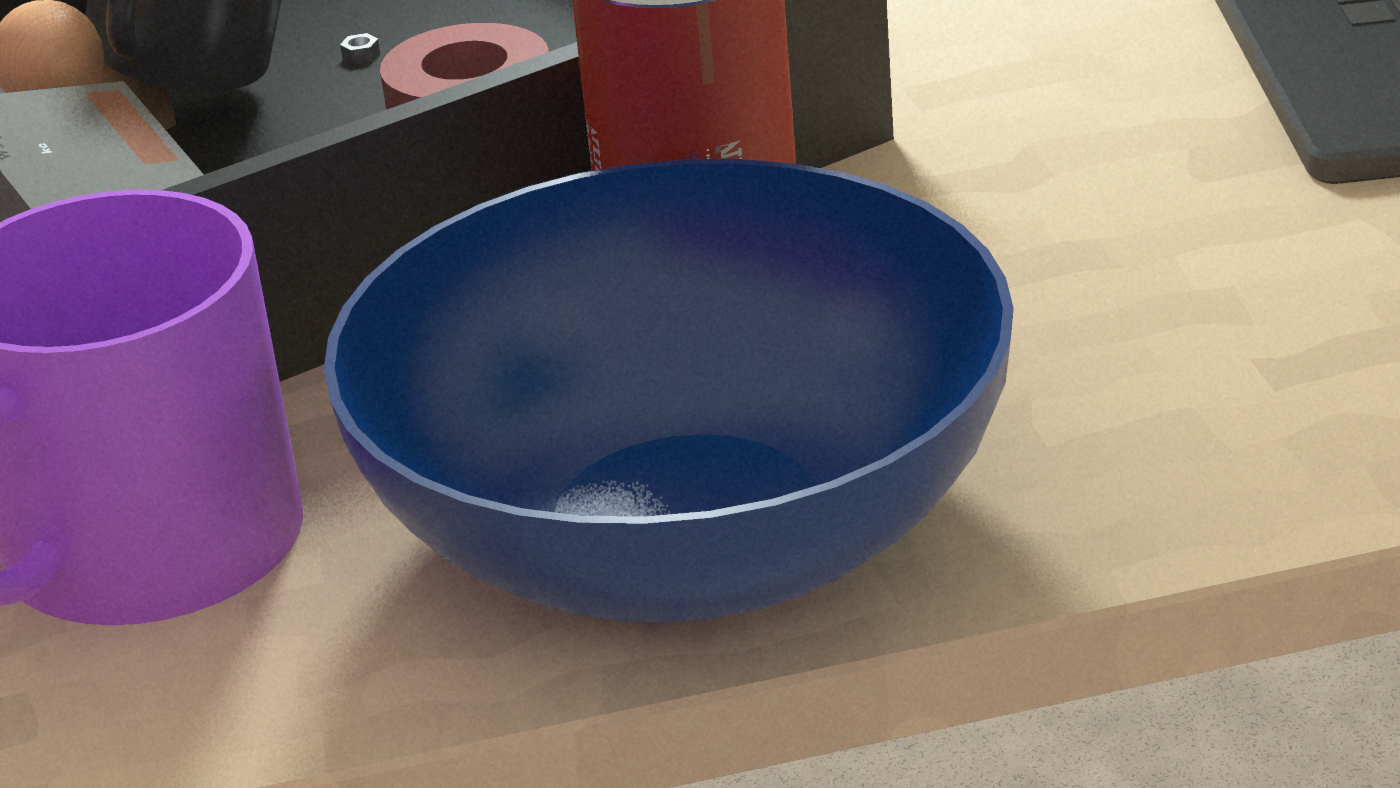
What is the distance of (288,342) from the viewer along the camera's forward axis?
0.93m

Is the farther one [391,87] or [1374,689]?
[1374,689]

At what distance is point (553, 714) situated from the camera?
2.557 feet

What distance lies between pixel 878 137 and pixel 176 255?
284 mm

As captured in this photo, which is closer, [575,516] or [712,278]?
[575,516]

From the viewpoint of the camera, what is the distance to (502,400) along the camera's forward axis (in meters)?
0.88

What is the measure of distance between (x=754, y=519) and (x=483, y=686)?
4.08 inches

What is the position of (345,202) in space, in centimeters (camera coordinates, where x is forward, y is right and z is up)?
(91.9, -11.2, 6.1)

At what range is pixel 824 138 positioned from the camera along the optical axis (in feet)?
3.35

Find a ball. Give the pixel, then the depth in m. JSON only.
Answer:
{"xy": [48, 48], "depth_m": 1.017}

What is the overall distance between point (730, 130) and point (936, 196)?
126 mm

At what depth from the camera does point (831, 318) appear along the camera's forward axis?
0.89m

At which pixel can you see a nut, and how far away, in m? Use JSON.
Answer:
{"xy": [360, 49], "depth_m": 1.116}

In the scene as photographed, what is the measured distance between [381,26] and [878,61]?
0.754 feet

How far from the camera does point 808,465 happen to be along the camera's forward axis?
862 mm

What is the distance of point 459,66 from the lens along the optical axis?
1.09 meters

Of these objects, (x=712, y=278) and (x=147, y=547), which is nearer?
(x=147, y=547)

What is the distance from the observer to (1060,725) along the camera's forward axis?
1817 mm

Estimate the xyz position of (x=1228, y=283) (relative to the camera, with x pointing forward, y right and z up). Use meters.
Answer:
(0.937, 0.171, 0.036)
